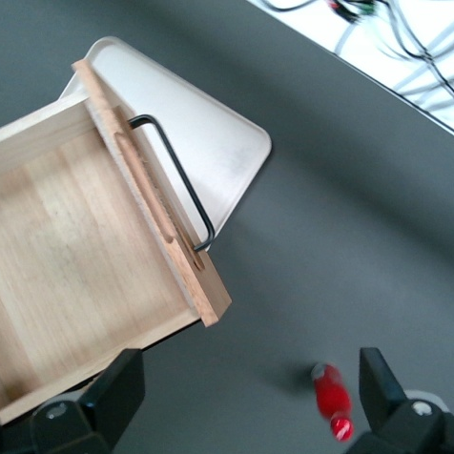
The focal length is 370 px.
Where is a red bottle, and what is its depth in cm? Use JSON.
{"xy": [333, 395], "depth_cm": 53.7}
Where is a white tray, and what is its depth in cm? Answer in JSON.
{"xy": [222, 148], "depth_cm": 66.8}
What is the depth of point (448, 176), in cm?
66.2
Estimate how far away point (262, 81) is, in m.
0.668
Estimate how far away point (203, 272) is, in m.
0.415
